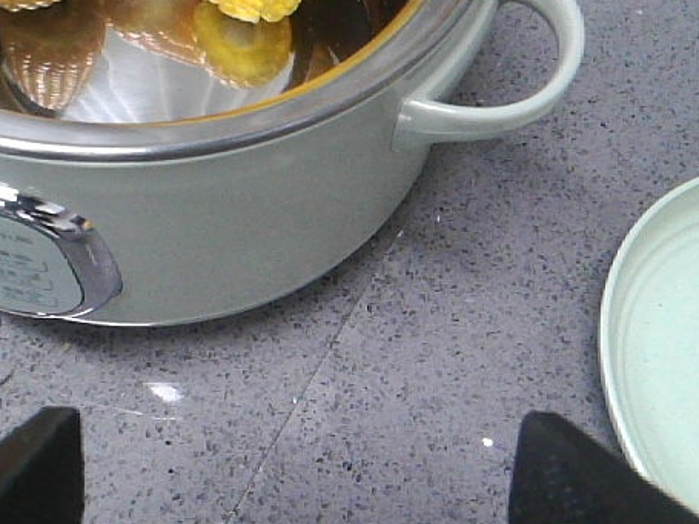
* **depth of the spot at <371, 189>:** 10 inches
* **the spot at <547, 198> depth (from camera):** 14 inches
* **closer to viewer the spot at <146, 375> vs the spot at <672, 234>:** the spot at <146, 375>
* **depth reading for the spot at <433, 260>:** 14 inches
* **spatial distance the spot at <37, 31> to the spot at <146, 375>:** 6 inches
* **viewer distance to the spot at <37, 31>:** 12 inches
* **the spot at <672, 234> ↔ the spot at <547, 198> distance:** 2 inches
* **true distance the spot at <100, 63> to the spot at <371, 189>:** 5 inches
